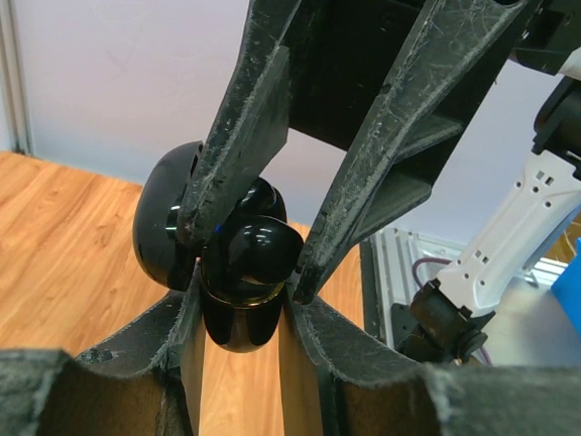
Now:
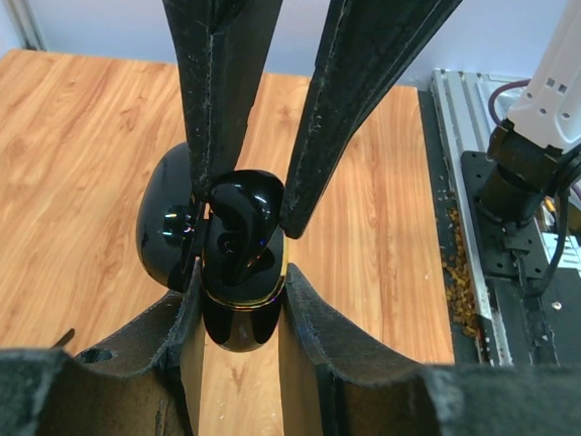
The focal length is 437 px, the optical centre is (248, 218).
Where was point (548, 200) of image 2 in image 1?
[455, 360]
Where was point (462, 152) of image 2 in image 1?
[392, 303]
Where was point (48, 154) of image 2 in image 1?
[23, 260]
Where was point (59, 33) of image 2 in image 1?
[49, 141]
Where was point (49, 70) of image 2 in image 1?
[35, 176]
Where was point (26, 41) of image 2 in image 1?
[17, 145]
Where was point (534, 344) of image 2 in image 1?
out of view
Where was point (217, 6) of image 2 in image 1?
moved
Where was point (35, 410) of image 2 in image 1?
on the gripper
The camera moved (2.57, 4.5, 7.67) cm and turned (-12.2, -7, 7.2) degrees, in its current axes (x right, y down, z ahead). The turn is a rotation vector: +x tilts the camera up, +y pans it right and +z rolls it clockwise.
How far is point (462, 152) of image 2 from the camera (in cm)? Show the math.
Same point in image 1: (392, 303)
Lens distortion: small
Corrected for the turn = (392, 303) rotated by (12.2, 7, -7.2) degrees = (456, 188)
Disparity in y = 188 − 152 = 36 px
Pixels from centre = 188 − 218 = -30 px
Depth = (focal length × move down − pixels from centre × move ahead) / disparity = (437 × 4.5 − (-30) × 7.67) / 36 = (1966.5 − (-230.1)) / 36 = 2196.6 / 36 = 61.0 cm
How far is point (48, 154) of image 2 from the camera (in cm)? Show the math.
Same point in image 1: (23, 260)
Lens distortion: small
Corrected for the turn = (23, 260) rotated by (12.2, 7, -7.2) degrees = (88, 190)
Disparity in x = 88 − 48 = 40 px
Pixels from centre = 88 − 248 = -160 px
Depth = (focal length × move right − pixels from centre × move ahead) / disparity = (437 × 2.57 − (-160) × 7.67) / 40 = (1123.09 − (-1227.2)) / 40 = 2350.29 / 40 = 58.8 cm
